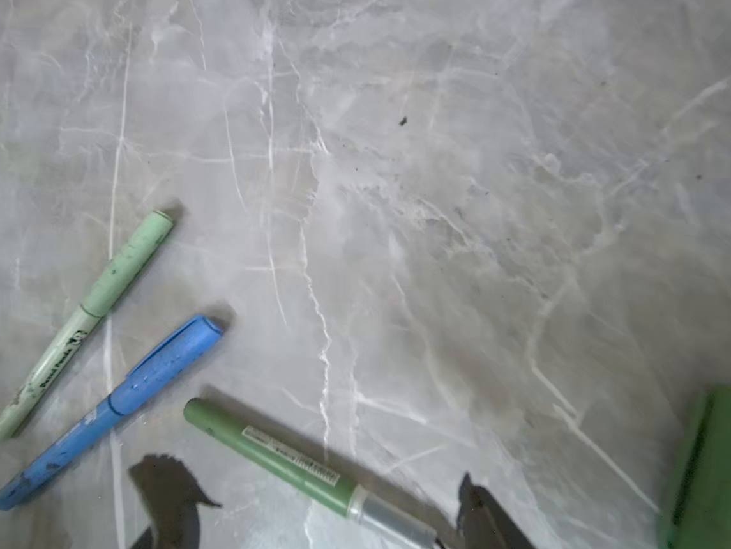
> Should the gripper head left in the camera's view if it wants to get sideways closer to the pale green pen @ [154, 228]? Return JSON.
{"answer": "yes"}
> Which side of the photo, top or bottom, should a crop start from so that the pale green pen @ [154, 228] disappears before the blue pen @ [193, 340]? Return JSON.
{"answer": "top"}
